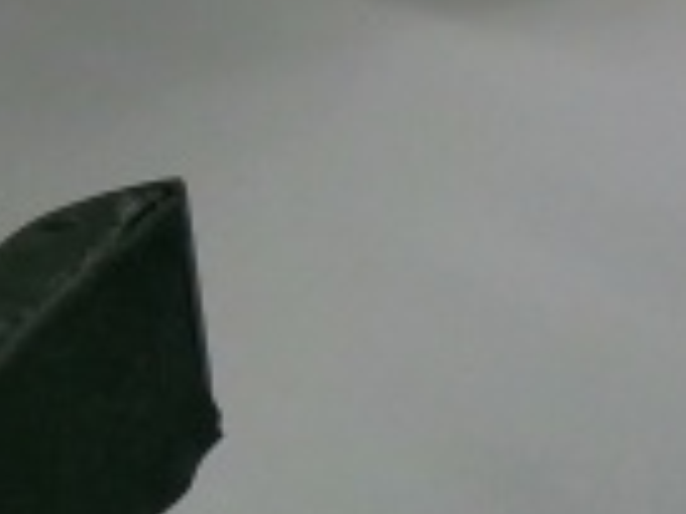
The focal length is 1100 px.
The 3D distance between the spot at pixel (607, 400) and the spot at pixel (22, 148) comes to 13.8 cm.
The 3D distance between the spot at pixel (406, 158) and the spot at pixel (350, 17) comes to 5.4 cm.
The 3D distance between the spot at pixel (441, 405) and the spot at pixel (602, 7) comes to 11.6 cm.
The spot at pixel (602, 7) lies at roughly 25.5 cm from the camera.
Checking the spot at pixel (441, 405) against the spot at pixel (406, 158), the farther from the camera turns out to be the spot at pixel (406, 158).
